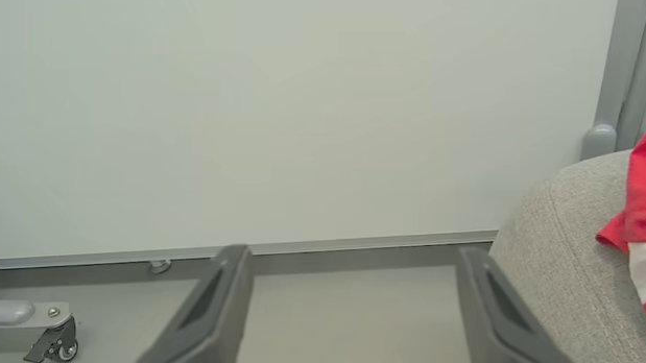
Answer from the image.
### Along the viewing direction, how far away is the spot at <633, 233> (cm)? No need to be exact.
Depth: 24 cm.

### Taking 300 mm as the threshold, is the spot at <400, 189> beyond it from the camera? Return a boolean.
True

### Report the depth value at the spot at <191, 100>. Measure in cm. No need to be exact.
It's about 66 cm away.

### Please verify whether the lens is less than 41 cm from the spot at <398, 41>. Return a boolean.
False

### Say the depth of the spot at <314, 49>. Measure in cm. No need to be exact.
The spot at <314, 49> sits about 61 cm away.

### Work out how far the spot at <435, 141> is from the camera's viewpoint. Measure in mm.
About 667 mm.

